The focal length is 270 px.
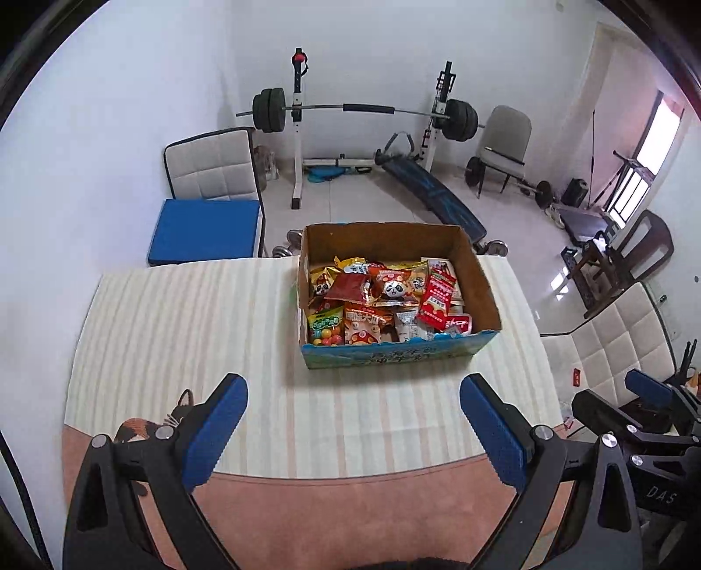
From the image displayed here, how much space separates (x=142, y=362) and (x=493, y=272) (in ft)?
2.81

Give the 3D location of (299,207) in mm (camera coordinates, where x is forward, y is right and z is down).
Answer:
(1863, -386, -643)

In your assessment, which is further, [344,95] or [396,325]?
[344,95]

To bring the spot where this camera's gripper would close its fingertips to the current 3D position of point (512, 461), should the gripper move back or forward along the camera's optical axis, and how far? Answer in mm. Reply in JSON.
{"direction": "back", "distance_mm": 67}

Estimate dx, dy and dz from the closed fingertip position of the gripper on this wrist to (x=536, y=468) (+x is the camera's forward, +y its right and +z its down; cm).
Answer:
(-7.8, 5.4, 1.6)

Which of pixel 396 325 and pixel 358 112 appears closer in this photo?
pixel 396 325

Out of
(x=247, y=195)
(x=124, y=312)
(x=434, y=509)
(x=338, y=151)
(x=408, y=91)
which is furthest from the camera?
(x=338, y=151)

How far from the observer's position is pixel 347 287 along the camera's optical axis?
46.0cm

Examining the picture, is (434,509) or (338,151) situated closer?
(434,509)

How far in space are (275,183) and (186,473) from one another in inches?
90.42

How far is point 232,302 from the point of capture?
52.9cm

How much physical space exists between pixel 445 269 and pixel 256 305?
407mm

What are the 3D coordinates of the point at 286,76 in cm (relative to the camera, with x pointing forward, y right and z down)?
(142.3, -47.6, -158.5)

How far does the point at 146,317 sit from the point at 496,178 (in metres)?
2.90

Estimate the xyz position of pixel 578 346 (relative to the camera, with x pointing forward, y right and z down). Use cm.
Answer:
(82.8, 95.9, 21.6)

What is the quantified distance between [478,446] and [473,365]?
16.2 cm

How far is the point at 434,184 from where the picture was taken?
5.917 ft

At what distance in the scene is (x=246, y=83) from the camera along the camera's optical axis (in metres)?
1.43

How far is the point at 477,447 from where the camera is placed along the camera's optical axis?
1.287ft

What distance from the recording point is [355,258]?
1.836 feet

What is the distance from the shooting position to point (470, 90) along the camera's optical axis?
4.922ft

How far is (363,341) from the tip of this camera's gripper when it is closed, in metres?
0.32

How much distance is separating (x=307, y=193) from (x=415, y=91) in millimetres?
1176

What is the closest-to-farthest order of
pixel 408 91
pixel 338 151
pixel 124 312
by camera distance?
pixel 124 312
pixel 408 91
pixel 338 151

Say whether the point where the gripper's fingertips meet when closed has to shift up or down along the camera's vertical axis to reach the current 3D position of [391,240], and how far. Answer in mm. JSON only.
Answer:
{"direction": "up", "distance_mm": 150}

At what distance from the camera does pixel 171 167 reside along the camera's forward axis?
0.86 metres

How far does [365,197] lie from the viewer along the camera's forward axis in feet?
6.46
